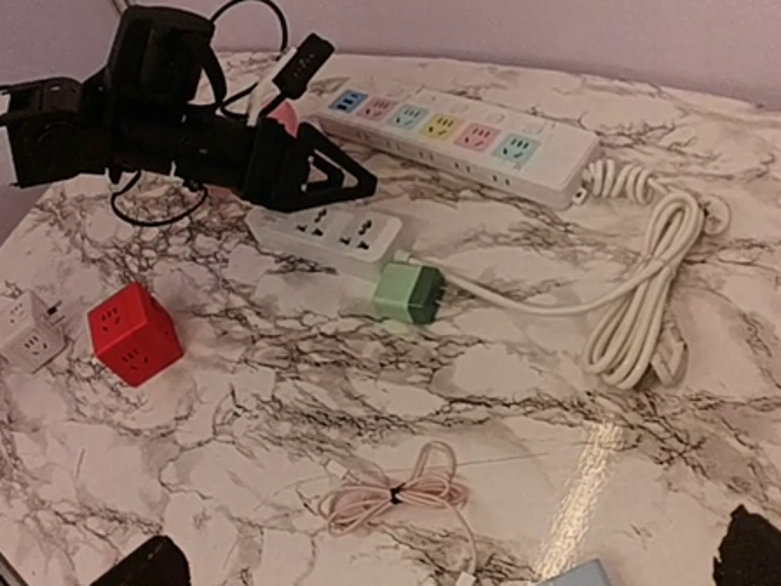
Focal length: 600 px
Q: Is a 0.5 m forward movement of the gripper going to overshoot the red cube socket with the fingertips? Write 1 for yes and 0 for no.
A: 1
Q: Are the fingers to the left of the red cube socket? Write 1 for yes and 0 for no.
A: 0
